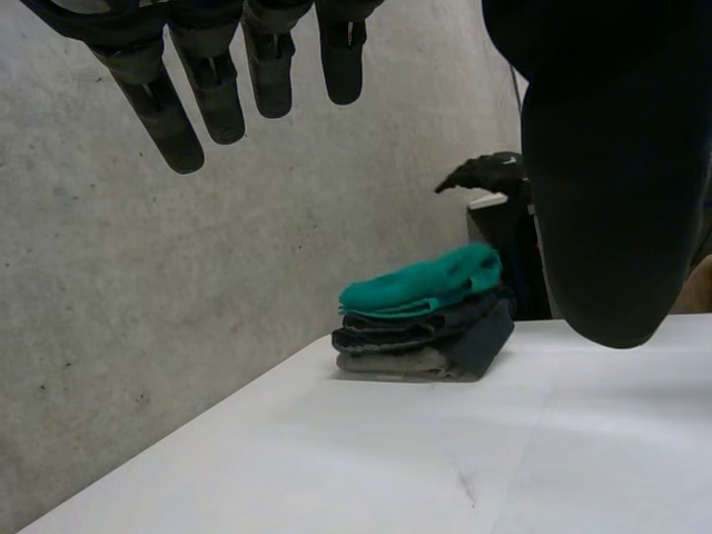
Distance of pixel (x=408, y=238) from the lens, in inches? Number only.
54.3

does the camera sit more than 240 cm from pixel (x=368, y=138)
no

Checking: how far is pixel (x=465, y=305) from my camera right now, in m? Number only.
0.603

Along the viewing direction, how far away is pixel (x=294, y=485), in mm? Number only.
465

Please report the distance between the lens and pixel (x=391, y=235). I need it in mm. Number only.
1297

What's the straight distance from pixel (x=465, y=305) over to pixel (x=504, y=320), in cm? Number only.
7.5

